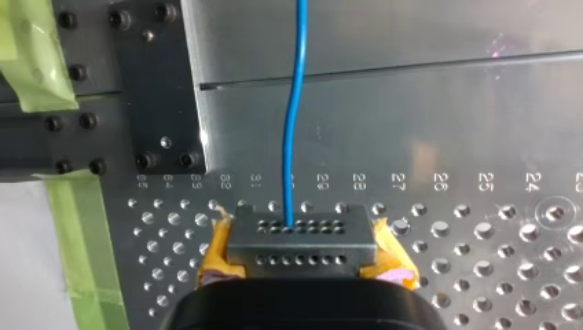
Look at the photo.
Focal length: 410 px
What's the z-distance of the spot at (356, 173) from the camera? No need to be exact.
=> That's 22 cm.
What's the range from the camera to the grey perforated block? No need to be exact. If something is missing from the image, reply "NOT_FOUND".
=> Close to 12 cm.
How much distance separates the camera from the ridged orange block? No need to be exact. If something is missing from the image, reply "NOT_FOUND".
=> NOT_FOUND
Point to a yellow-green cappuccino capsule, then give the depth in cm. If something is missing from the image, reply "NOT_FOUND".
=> NOT_FOUND
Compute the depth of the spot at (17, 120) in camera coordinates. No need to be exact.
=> Roughly 29 cm.
